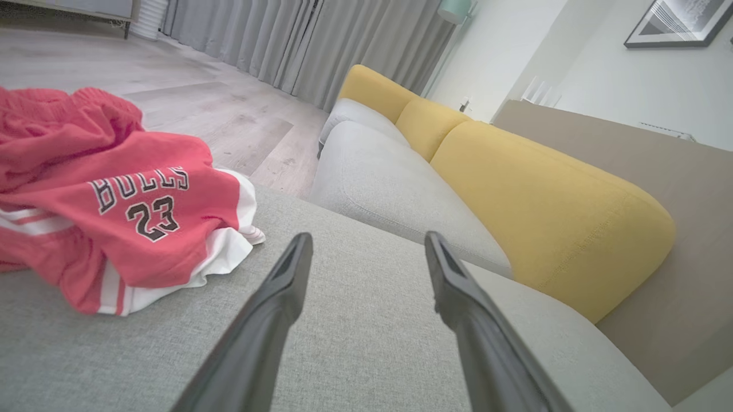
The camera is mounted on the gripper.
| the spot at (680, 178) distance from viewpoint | 79.7 cm |
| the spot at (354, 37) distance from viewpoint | 322.1 cm |
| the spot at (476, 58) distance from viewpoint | 242.9 cm |
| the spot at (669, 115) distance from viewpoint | 112.7 cm |
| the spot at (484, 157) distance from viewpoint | 122.4 cm |
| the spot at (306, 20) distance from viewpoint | 309.1 cm |
